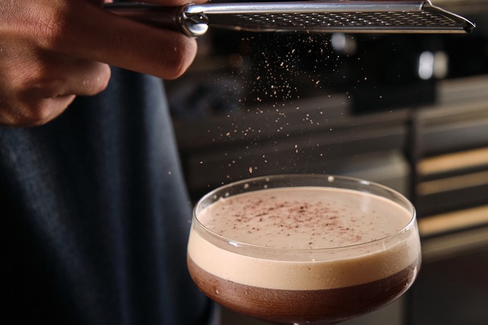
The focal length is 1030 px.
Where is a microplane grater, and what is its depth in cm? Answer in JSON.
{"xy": [303, 18], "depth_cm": 39.3}
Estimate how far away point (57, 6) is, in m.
0.417
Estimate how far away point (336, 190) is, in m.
0.502
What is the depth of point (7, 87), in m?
0.453
